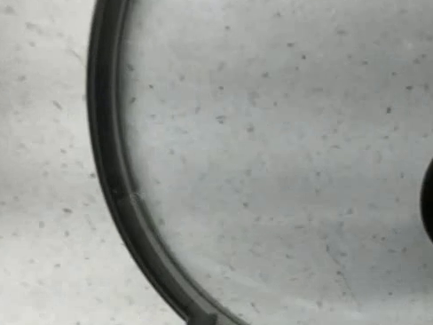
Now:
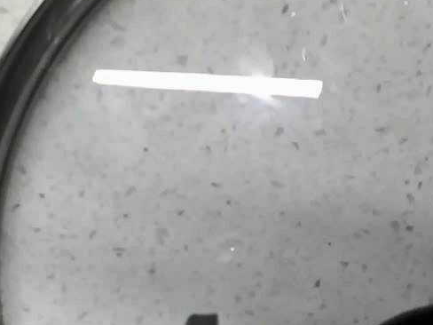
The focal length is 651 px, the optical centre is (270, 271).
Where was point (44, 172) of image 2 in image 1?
[149, 66]
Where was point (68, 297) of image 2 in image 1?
[188, 166]
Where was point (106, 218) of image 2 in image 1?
[206, 94]
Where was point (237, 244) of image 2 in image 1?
[316, 91]
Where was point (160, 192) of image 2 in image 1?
[245, 61]
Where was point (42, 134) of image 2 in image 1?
[140, 34]
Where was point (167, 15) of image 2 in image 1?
out of view
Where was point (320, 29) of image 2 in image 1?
out of view
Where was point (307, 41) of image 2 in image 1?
out of view
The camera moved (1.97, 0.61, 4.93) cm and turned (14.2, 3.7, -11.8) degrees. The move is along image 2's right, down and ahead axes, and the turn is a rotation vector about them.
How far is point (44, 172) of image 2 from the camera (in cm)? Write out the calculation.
Same point in image 1: (149, 66)
Lens distortion: small
With the camera's turn undone = (149, 66) rotated by (-14.2, -3.7, 11.8) degrees = (139, 208)
Disparity in x = 139 - 44 = 95 px
Pixels from centre = 139 - 270 = -131 px
Depth = (focal length × move right - pixels from centre × move ahead) / disparity = (651 × 1.97 - (-131) × 4.93) / 95 = (1282.47 - (-645.83)) / 95 = 1928.3 / 95 = 20.3 cm
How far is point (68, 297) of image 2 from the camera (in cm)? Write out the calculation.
Same point in image 1: (188, 166)
Lens distortion: small
With the camera's turn undone = (188, 166) rotated by (-14.2, -3.7, 11.8) degrees = (153, 308)
Disparity in x = 153 - 68 = 85 px
Pixels from centre = 153 - 270 = -117 px
Depth = (focal length × move right - pixels from centre × move ahead) / disparity = (651 × 1.97 - (-117) × 4.93) / 85 = (1282.47 - (-576.81)) / 85 = 1859.28 / 85 = 21.9 cm
